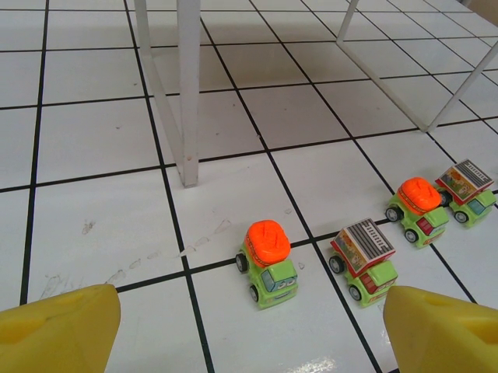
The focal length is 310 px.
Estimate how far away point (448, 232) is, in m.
0.269
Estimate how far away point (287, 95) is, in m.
0.360
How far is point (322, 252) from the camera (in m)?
0.239
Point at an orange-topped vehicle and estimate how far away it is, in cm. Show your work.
Position in the image: (268, 265)
Edges: (250, 226), (284, 300)
Apparent size = sqrt((284 - 250)^2 + (300 - 226)^2) = 81 px
Physical size ≈ 5.4 cm
Depth = focal length * physical size / apparent size = 310 * 5.4 / 81 = 20.7 cm
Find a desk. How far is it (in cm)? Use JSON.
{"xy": [189, 101], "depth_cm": 19.1}
